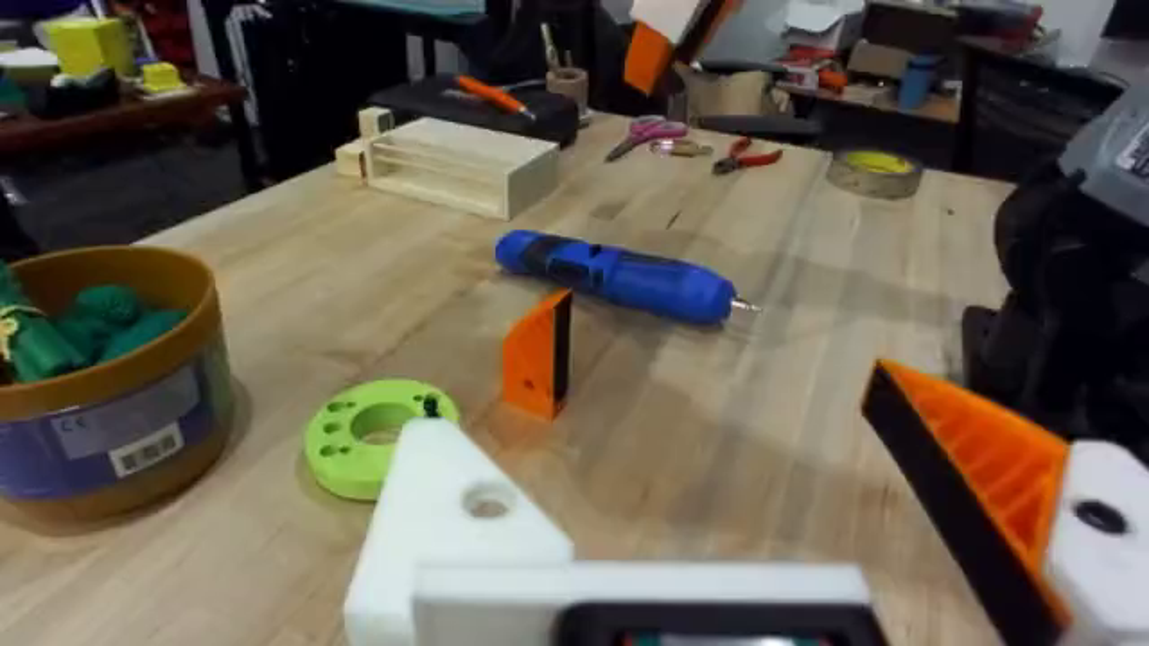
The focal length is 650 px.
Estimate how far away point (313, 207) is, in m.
0.686
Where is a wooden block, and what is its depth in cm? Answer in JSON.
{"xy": [449, 162], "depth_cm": 69.1}
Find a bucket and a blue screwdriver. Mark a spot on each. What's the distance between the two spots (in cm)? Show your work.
Bucket: pixel (110, 388), depth ~ 29.8 cm
Blue screwdriver: pixel (616, 279), depth ~ 52.1 cm
Offset in the image plane ~ 25.6 cm
Depth offset = 52.1 - 29.8 = 22.3 cm
Distance = sqrt(offset in the image plane**2 + depth offset**2) = sqrt(25.6**2 + 22.3**2) = 34.0 cm
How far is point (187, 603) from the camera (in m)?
0.305
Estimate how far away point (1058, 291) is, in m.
0.361
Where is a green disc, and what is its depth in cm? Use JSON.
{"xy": [374, 433], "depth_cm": 40.0}
